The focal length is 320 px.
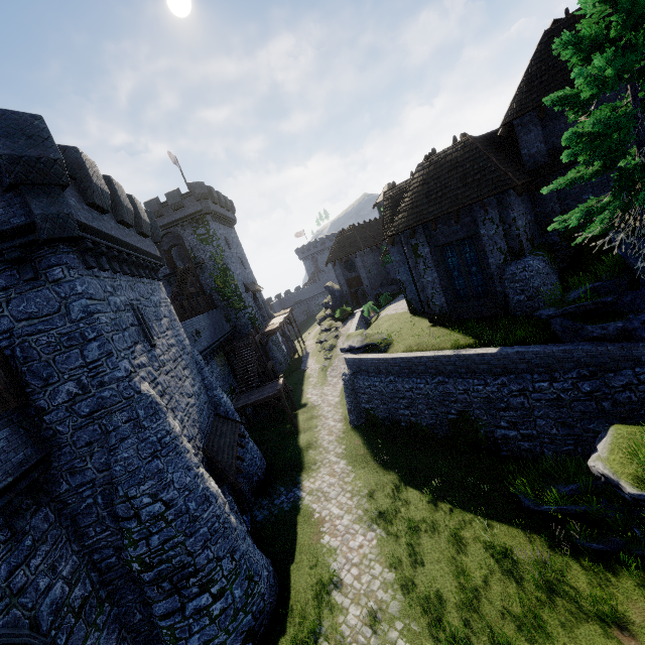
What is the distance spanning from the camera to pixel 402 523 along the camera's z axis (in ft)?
42.3

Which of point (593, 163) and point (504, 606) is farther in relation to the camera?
point (504, 606)

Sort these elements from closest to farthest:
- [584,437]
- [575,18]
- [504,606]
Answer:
[504,606] < [584,437] < [575,18]

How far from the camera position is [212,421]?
17.0m

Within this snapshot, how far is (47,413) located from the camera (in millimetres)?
9367

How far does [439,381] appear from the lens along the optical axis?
15.1m

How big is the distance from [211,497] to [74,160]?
39.2 ft

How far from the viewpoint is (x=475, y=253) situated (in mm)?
16734

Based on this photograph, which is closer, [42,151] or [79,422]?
[42,151]

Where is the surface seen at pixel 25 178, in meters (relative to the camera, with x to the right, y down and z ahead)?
(-7.61, -3.68, 8.27)

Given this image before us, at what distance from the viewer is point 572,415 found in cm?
1133

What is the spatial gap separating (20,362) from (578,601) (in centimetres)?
1657

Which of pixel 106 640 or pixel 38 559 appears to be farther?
pixel 106 640

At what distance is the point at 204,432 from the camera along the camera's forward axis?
48.8ft

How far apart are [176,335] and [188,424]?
18.6 feet

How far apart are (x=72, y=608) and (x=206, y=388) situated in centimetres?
1061

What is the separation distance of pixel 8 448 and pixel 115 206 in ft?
30.6

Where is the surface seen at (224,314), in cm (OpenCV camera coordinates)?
(-1051, -81, 3450)

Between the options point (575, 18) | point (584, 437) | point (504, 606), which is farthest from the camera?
point (575, 18)

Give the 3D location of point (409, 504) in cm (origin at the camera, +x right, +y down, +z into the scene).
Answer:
(370, 771, 1367)

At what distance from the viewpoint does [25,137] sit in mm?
8289

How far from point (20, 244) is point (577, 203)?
855 inches

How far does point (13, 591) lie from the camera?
24.5 ft
